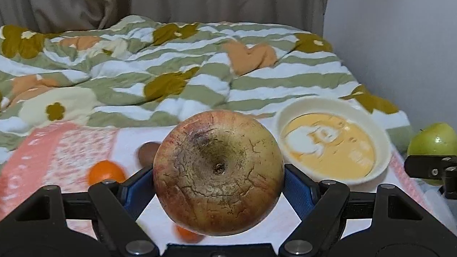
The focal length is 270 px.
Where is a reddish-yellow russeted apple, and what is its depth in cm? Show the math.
Pixel: (219, 167)
Endpoints: (153, 177), (283, 168)
Apparent size = √((283 - 153)² + (177 - 168)²) = 130 px
Actual size ≈ 6.4 cm
Distance from the camera = focal length · actual size / apparent size = 270 · 6.4 / 130 = 13.3 cm
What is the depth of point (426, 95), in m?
0.72
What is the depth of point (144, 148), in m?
0.37
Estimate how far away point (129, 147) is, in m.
0.41
